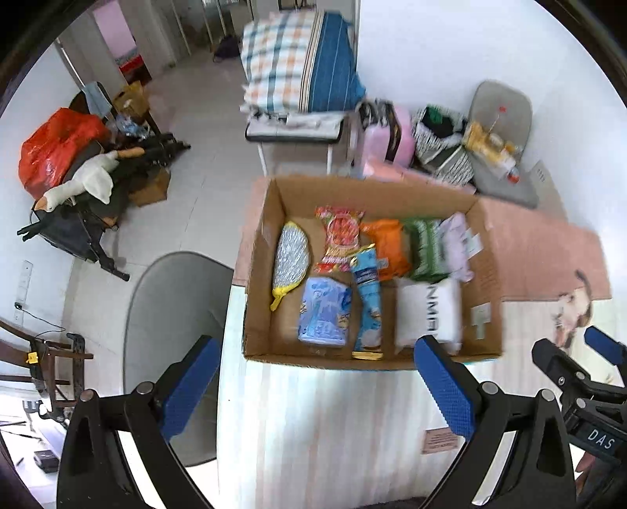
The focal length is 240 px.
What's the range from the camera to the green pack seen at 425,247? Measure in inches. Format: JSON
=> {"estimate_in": 13.6}
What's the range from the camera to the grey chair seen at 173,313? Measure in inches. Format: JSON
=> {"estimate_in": 12.3}
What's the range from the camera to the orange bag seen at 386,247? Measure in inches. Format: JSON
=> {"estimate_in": 14.0}
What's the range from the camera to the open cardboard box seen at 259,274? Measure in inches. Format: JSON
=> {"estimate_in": 12.2}
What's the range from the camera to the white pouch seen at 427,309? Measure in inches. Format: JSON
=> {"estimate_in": 11.8}
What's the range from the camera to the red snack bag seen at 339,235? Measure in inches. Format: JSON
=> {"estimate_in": 14.5}
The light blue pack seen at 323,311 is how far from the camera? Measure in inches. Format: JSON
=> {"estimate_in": 12.8}
